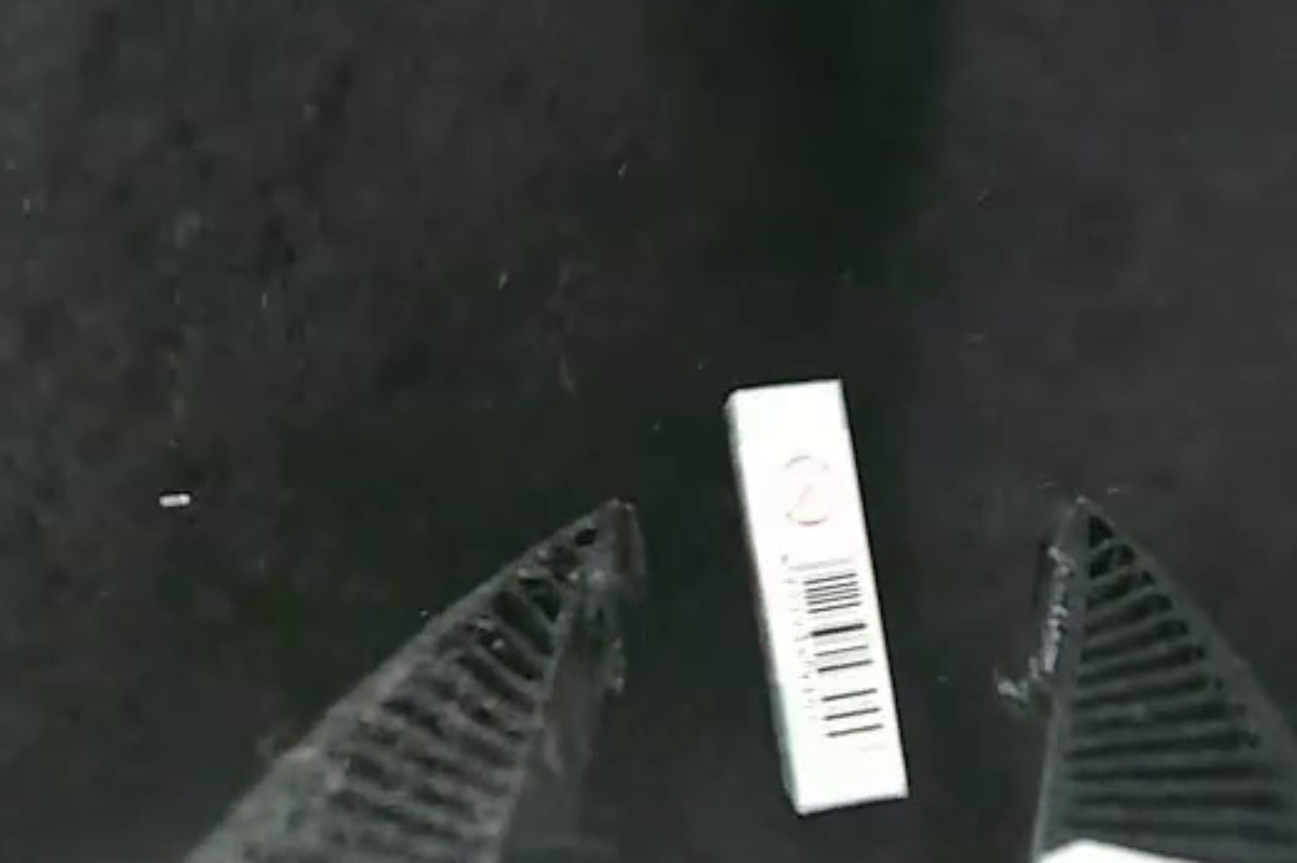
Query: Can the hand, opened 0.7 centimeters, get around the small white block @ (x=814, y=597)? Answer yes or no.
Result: No.
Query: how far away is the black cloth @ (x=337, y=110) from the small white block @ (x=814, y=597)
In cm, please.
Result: Close to 10.6 centimeters.
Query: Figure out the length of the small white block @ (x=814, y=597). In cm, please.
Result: Approximately 6.1 centimeters.
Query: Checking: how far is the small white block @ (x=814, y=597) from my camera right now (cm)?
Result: About 16.6 centimeters.
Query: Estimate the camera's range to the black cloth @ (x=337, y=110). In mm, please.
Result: Somewhere near 179 millimeters.
